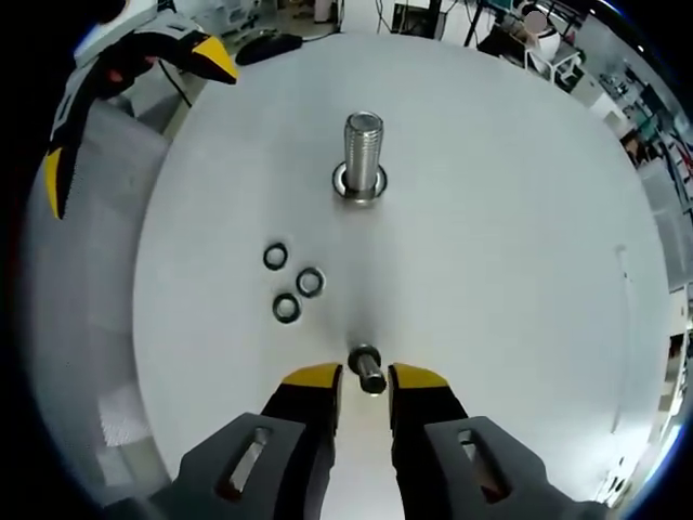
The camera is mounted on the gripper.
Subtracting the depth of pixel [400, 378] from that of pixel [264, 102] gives 103mm.
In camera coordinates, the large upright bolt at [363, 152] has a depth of 107mm.
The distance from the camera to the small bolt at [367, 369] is 116mm.
